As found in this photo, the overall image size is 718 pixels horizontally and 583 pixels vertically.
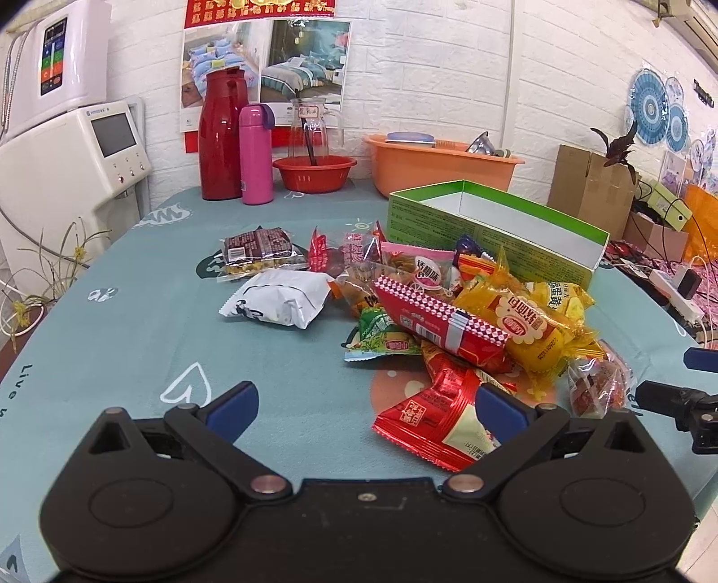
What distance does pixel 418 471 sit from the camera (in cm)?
18.8

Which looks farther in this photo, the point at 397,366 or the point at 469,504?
the point at 397,366

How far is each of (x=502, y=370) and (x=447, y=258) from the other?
14.5cm

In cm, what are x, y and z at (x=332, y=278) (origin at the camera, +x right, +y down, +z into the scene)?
(-3.4, -2.8, 32.0)

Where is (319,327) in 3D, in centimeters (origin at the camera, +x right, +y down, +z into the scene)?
(-4.4, 1.7, 30.2)

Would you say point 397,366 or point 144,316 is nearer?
point 397,366

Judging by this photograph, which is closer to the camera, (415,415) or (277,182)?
(415,415)

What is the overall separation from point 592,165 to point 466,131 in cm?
36.9

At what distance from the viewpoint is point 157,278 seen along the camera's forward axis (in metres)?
0.363

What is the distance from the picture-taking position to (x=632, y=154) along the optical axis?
0.842 m

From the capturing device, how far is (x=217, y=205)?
0.613 m

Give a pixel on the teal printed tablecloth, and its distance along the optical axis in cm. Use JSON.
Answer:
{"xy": [135, 341], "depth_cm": 26.5}

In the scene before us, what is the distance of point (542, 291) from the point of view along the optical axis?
0.917 ft

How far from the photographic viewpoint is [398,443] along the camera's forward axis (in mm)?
193

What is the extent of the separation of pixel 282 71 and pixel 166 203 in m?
0.402

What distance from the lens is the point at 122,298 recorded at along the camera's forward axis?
320 mm

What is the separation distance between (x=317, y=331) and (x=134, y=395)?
0.171 m

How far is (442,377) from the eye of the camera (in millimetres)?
197

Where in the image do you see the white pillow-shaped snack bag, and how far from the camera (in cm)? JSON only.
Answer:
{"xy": [281, 301], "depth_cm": 28.3}

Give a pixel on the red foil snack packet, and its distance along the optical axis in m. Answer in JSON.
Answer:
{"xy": [431, 417], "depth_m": 0.187}
